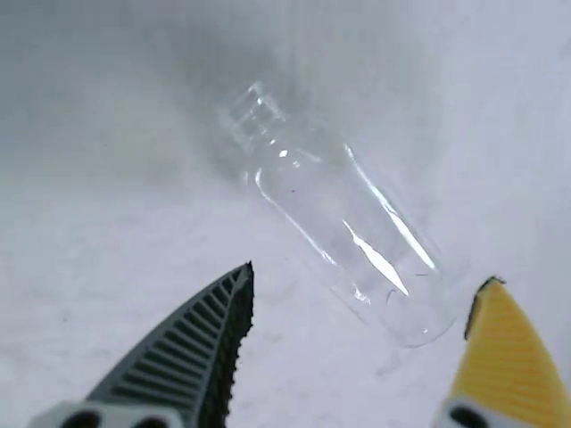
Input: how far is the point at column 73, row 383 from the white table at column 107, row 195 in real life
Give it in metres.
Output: I get 0.067 metres.
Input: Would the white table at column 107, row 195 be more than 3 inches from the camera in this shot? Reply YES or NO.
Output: YES
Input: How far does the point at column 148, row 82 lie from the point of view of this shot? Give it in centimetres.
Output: I'd say 13.2 centimetres.
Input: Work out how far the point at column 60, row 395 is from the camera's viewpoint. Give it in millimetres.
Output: Estimated at 139 millimetres.
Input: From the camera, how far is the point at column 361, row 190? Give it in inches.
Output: The depth is 7.0 inches.
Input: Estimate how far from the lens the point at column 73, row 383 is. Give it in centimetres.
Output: Somewhere near 14.0 centimetres.
